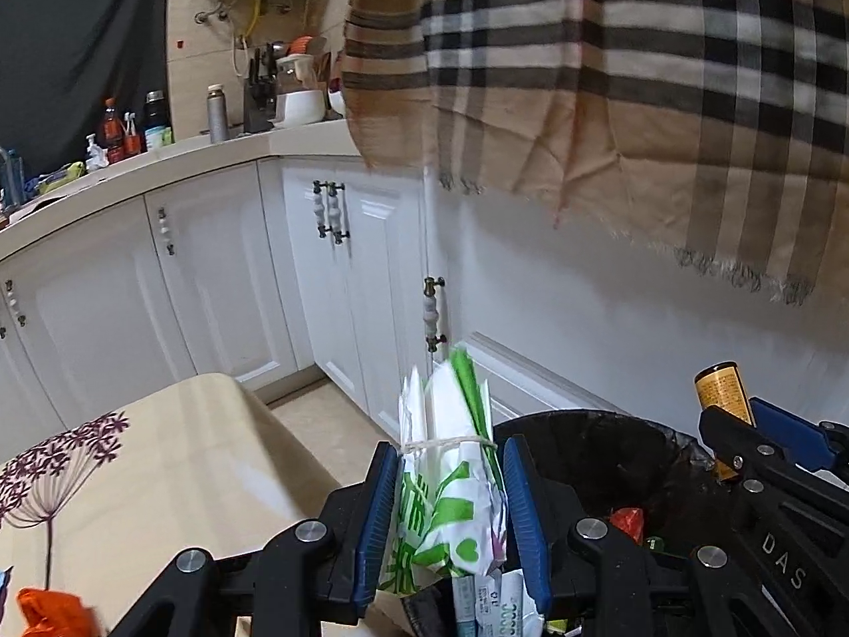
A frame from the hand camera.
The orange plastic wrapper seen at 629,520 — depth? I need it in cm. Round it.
33 cm

